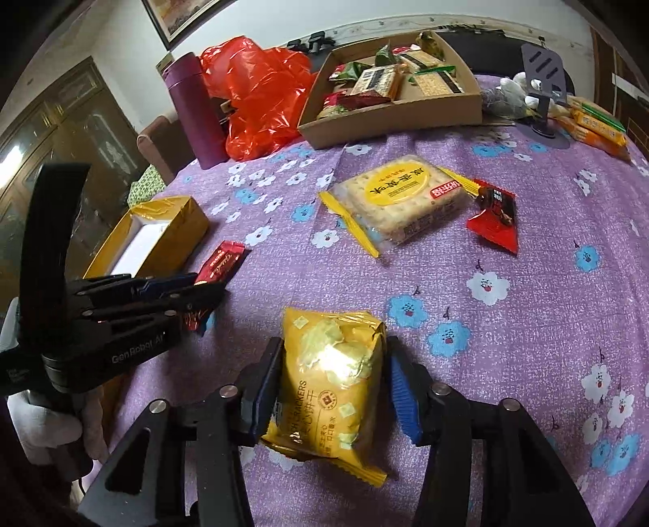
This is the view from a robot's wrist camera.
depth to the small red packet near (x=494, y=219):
13 centimeters.
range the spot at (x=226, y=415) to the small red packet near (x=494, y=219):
17 centimeters.
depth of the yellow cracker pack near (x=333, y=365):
9 centimeters.
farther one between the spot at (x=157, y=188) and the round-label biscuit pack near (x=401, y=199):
The spot at (x=157, y=188).
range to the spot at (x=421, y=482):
8 centimeters.
